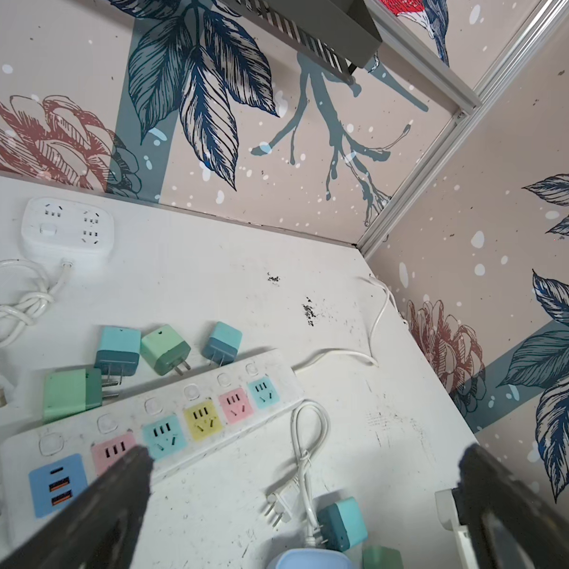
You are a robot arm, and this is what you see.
- In terms of horizontal position, does the gripper sit left of the teal plug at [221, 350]? True or false?
- false
- Does going left move the gripper away from the long white power strip? True or false?
- false
